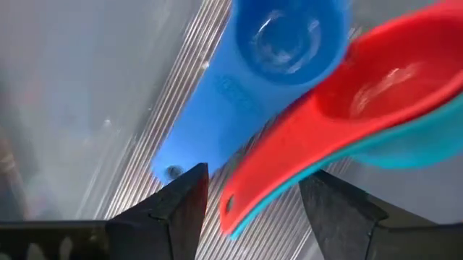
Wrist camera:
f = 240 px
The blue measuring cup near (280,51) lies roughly 5.5 cm from the fingertips.
